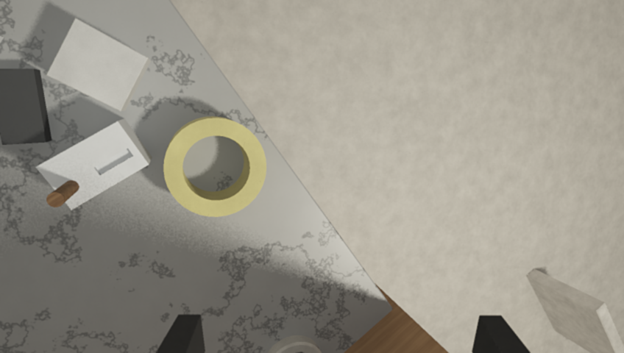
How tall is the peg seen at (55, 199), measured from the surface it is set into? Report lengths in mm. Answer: ~56 millimetres
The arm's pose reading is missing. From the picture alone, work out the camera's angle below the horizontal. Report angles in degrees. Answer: ~69°
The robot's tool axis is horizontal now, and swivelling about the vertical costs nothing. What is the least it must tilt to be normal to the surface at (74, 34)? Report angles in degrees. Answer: ~90°
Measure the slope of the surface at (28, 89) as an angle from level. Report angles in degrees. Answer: ~0°
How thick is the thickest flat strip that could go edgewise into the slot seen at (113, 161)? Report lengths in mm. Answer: ~10 millimetres
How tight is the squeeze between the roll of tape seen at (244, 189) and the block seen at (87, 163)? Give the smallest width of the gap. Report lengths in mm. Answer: ~15 millimetres
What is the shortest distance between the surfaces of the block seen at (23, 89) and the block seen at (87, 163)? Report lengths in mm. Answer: ~17 millimetres
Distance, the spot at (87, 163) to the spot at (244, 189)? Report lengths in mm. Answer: ~165 millimetres
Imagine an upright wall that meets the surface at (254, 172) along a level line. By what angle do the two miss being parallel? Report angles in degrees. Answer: ~89°
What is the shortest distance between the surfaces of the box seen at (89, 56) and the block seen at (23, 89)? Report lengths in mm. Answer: ~16 millimetres
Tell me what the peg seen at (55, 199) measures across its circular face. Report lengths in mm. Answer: ~14 millimetres
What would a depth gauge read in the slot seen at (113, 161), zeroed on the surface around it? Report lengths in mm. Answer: ~7 millimetres
